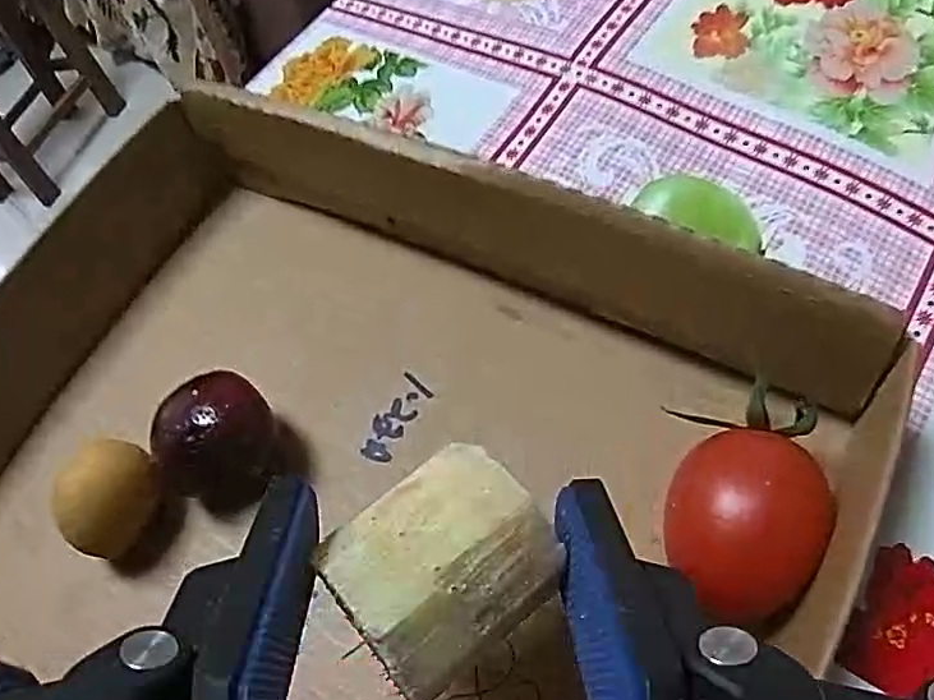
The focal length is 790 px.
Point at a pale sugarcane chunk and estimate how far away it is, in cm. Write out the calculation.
Position in the image: (456, 557)
Edges: (360, 634), (533, 502)
Apparent size = sqrt((533 - 360)**2 + (634 - 502)**2) = 218 px
True size ~ 3.1 cm
Depth = focal length * true size / apparent size = 790 * 3.1 / 218 = 11.2 cm
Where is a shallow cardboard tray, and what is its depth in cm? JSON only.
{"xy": [349, 268], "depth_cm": 20.9}
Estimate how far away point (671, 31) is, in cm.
23.0
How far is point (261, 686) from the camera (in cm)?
8.0
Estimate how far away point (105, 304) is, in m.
0.219
